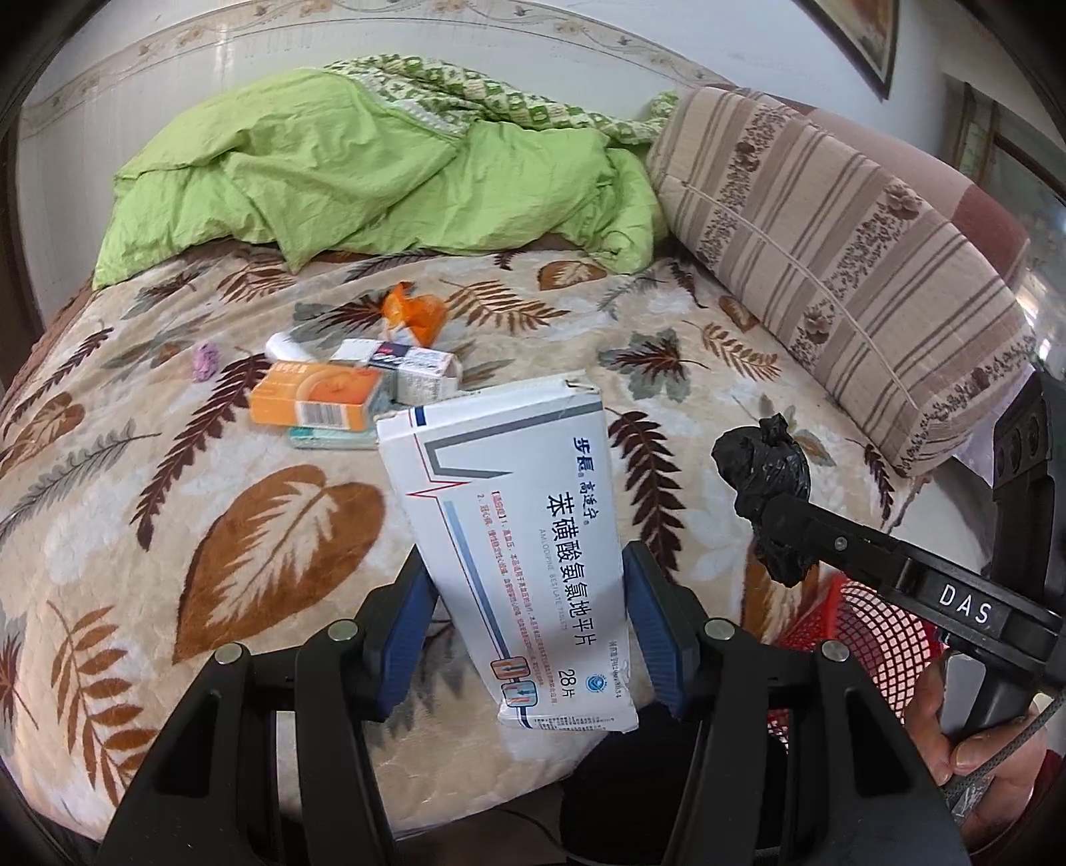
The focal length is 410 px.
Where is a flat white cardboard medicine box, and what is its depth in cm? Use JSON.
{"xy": [514, 533], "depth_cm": 9.4}
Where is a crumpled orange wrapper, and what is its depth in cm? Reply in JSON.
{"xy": [414, 314], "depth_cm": 35.2}
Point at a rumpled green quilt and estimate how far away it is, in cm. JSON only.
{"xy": [374, 180], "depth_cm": 49.0}
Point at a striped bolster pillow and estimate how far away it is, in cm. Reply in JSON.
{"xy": [840, 267], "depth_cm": 43.3}
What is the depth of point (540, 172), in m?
0.603
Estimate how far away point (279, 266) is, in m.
0.476
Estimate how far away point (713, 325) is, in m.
0.592
